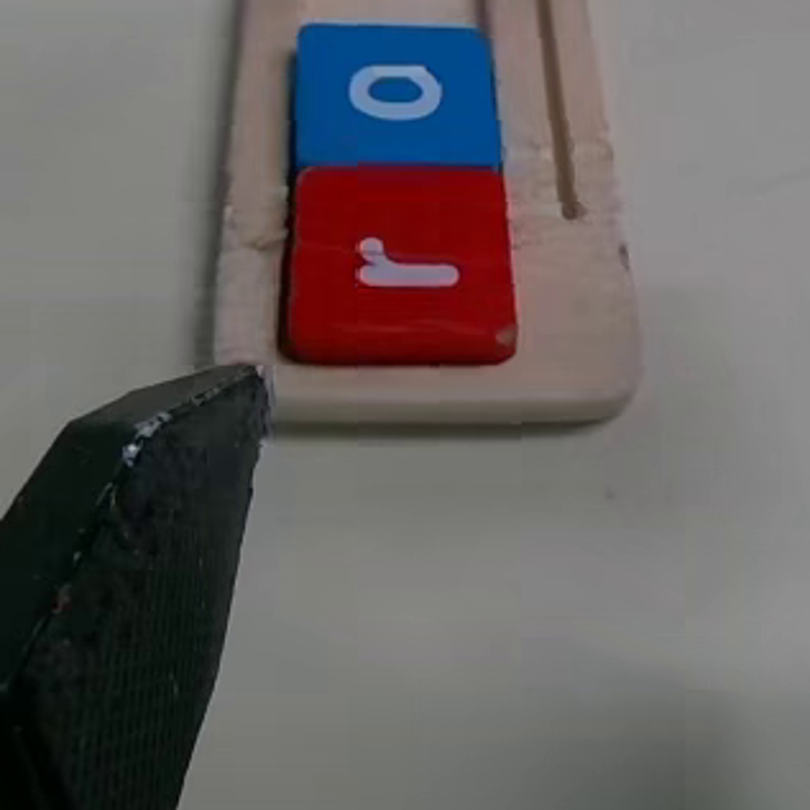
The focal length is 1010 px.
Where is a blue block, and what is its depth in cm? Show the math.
Pixel: (387, 95)
Endpoints: (295, 97), (494, 97)
Span in the image = 494 - 295 = 199 px
Real span: about 3.2 cm
Depth = focal length * real span / span in the image = 1010 * 3.2 / 199 = 16.2 cm
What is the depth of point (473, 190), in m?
0.155
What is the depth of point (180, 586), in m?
0.077
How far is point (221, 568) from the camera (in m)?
0.086
